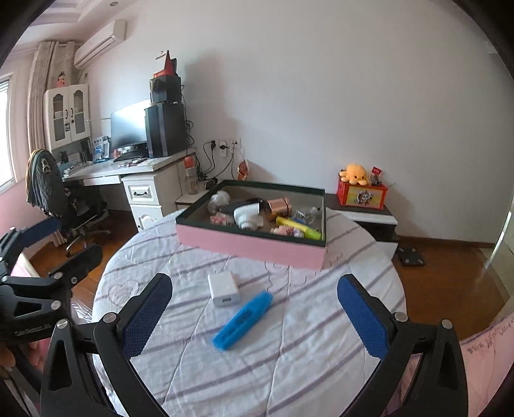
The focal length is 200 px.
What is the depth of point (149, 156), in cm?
124.5
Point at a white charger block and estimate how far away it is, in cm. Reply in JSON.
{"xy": [224, 290], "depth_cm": 25.9}
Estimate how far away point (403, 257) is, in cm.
126.0
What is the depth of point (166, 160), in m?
1.109
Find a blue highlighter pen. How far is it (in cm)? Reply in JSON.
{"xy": [256, 307], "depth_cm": 23.8}
